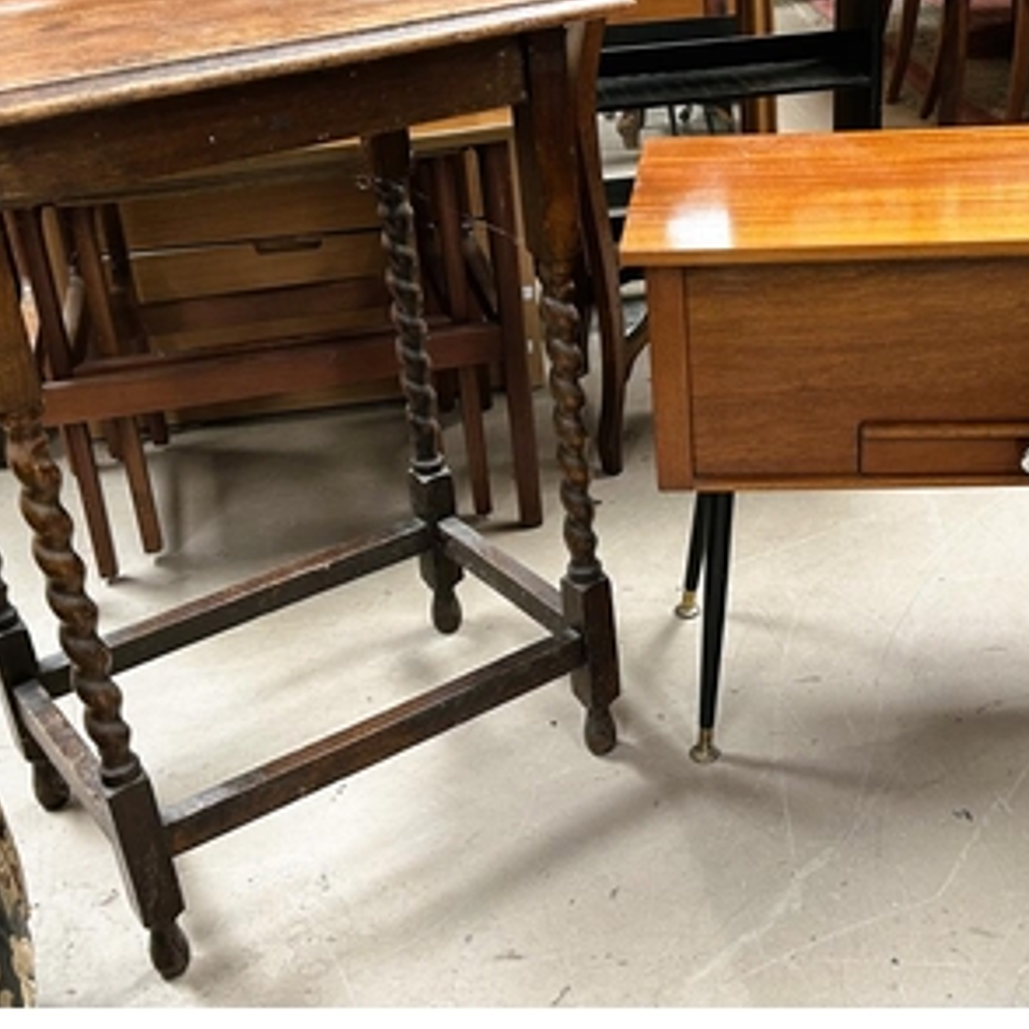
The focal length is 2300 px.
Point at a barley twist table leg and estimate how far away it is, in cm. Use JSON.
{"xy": [414, 369], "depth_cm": 252.8}
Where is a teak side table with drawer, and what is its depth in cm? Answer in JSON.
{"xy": [1002, 313], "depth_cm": 213.3}
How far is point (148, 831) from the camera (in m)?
2.127
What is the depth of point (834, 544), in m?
2.743
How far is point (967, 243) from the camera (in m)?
2.098
